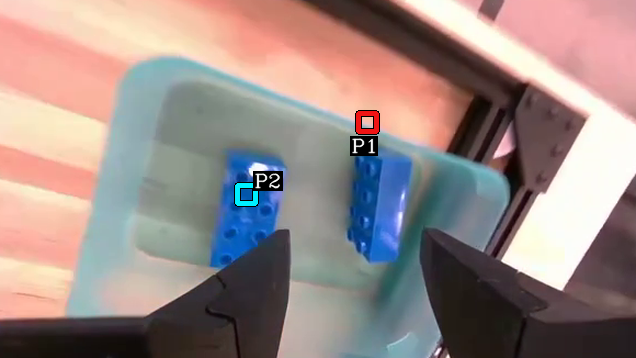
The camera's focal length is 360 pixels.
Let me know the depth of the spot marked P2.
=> around 7.7in
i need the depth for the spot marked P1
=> around 8.9in
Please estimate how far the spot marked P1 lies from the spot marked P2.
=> around 3.5in
